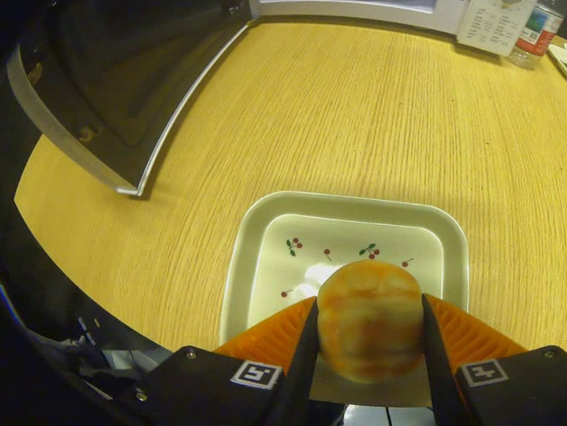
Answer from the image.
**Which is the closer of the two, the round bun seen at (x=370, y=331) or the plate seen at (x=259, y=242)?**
The round bun is closer.

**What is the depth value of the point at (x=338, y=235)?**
Around 189 mm.

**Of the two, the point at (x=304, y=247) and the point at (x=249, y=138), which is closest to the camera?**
The closer one is the point at (x=304, y=247).

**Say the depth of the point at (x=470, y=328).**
It's 88 mm away.

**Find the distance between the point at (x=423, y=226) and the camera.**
Maybe 173 mm.

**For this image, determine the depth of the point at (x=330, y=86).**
That's 249 mm.

